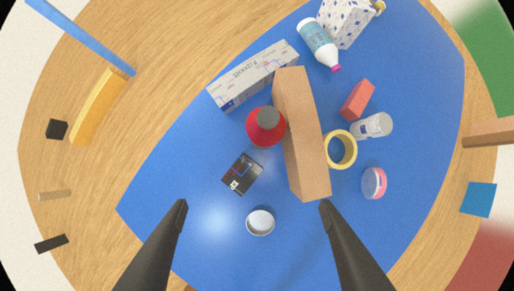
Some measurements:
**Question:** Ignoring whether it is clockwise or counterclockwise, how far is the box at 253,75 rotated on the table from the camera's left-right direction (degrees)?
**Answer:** 37°

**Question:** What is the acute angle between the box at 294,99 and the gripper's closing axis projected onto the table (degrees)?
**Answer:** 79°

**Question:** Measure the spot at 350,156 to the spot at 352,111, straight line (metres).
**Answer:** 0.12 metres

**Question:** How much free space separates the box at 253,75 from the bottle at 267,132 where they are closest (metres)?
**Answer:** 0.07 metres

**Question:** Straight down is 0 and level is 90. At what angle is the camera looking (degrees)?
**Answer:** 4°

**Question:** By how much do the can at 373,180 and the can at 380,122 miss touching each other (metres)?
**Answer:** 0.08 metres

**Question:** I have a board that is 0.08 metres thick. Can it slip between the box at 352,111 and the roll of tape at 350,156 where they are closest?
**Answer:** No

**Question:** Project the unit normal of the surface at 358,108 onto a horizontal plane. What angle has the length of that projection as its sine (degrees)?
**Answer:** 0°

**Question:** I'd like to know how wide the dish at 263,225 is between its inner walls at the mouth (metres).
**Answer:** 0.07 metres

